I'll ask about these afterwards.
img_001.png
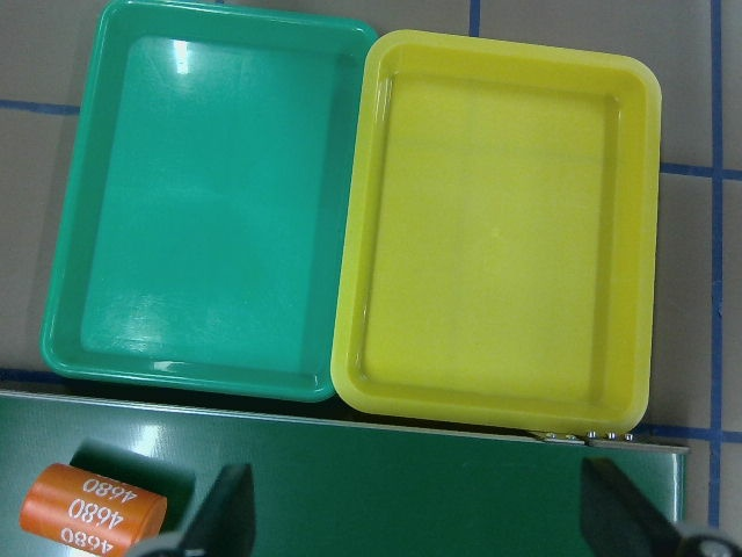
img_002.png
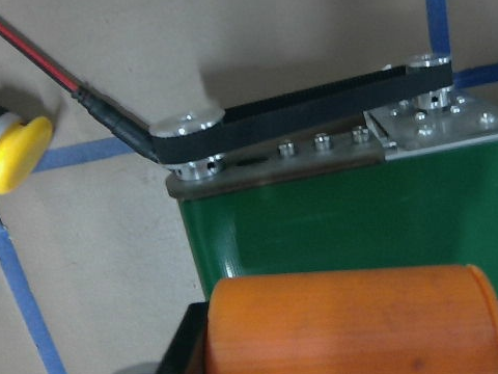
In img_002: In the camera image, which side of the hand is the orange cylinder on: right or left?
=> right
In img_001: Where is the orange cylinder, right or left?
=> left
